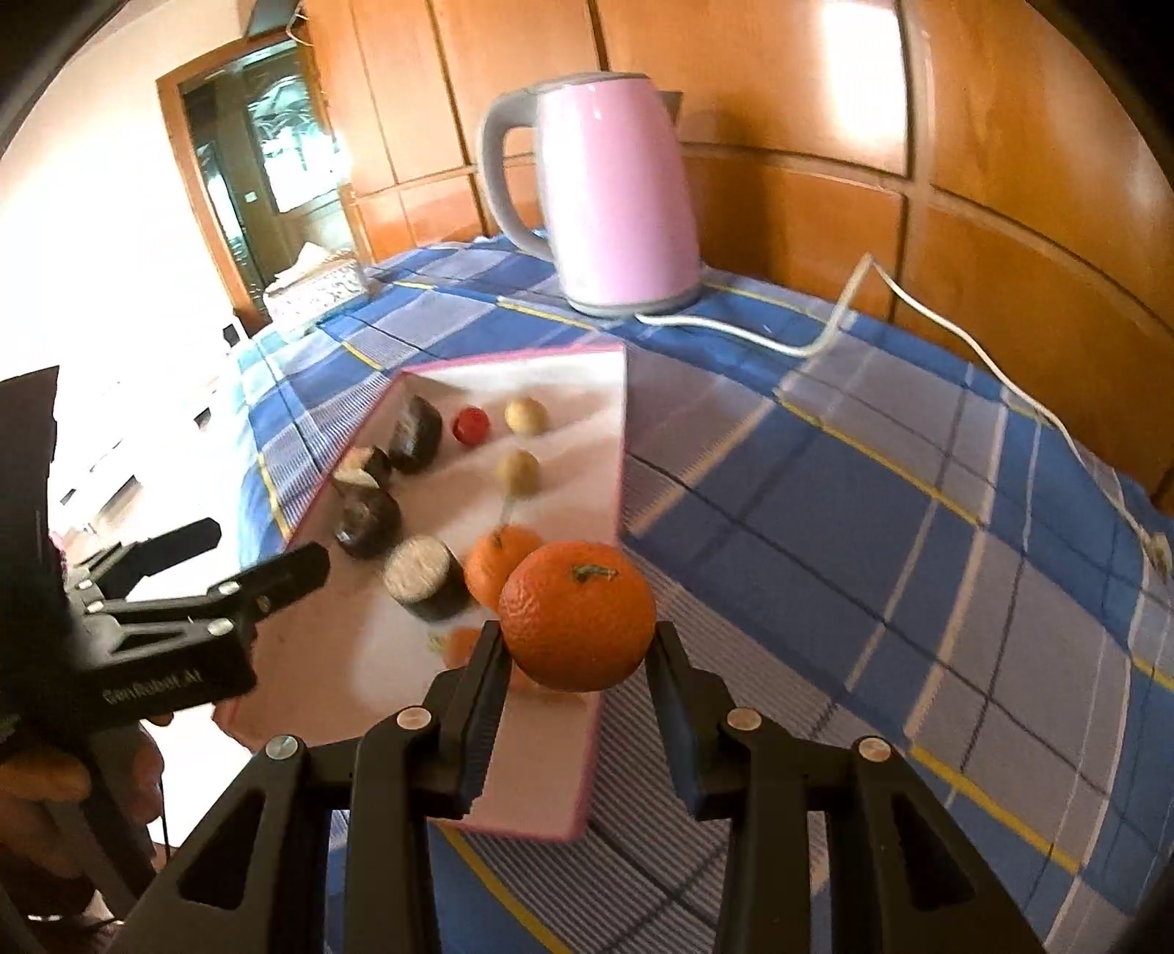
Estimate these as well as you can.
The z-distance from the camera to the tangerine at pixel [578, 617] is 98 mm.
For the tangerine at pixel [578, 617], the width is 36 mm.
